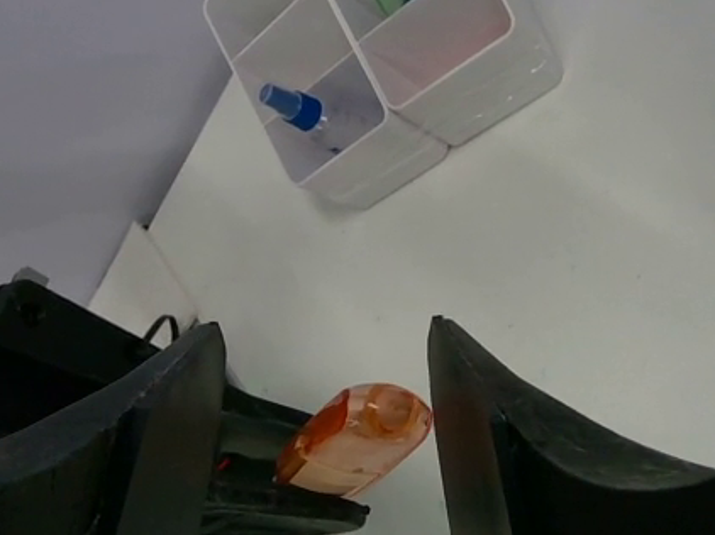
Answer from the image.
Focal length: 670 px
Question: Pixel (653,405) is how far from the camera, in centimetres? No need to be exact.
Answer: 35 centimetres

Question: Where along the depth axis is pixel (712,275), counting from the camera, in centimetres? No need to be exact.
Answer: 34 centimetres

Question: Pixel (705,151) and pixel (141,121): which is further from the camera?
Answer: pixel (141,121)

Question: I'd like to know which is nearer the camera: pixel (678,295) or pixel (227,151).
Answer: pixel (678,295)

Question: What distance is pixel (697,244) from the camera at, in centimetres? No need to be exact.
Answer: 35 centimetres

